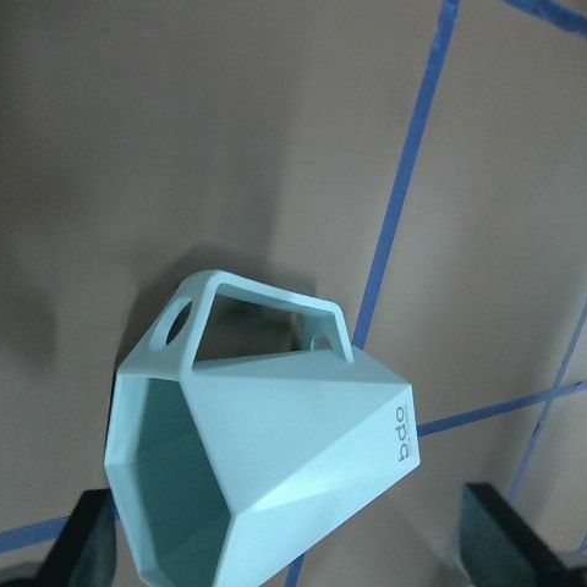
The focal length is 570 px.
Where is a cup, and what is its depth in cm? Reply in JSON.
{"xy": [262, 465], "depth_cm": 17.0}
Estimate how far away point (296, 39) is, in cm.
20.1
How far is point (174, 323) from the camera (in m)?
0.21
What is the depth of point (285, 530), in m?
0.18
